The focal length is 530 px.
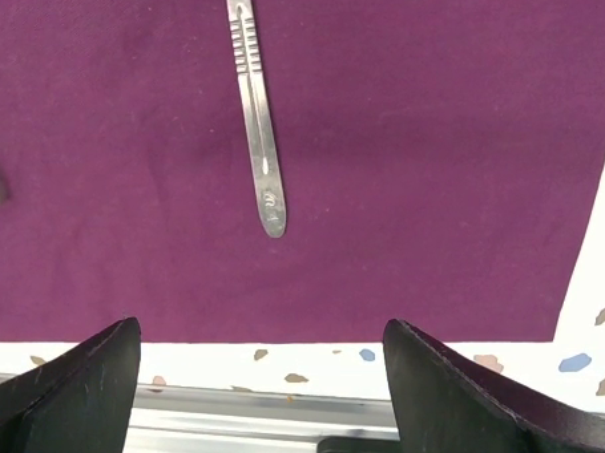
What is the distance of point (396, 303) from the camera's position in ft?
0.827

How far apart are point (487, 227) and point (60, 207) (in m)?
0.191

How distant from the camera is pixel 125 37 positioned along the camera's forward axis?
0.652ft

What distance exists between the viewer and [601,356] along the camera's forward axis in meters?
0.263

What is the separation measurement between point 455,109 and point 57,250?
19.0 centimetres

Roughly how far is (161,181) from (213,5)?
75mm

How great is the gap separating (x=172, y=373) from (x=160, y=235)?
3.62 inches

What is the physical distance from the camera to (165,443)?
1.027 ft

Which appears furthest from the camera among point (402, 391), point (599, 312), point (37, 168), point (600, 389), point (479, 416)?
point (600, 389)

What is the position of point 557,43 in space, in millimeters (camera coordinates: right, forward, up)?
(89, 195, 64)

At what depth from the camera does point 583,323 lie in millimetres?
254

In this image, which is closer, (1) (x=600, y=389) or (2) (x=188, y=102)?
(2) (x=188, y=102)

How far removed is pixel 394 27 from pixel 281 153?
0.207ft

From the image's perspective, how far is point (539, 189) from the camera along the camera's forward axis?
8.70 inches

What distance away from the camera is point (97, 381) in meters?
0.105

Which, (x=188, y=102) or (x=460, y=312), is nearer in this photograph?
(x=188, y=102)

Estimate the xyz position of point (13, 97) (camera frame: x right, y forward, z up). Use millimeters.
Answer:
(-119, 211, 53)

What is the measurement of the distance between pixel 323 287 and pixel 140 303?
9.4 cm

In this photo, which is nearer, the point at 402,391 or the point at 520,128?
the point at 402,391

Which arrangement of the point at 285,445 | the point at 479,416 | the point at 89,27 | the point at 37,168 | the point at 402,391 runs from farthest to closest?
the point at 285,445, the point at 37,168, the point at 89,27, the point at 402,391, the point at 479,416

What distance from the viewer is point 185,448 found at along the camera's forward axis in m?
0.315

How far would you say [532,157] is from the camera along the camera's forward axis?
21.5 cm

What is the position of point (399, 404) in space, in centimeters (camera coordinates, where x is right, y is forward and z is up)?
(2.4, 13.0, -4.5)
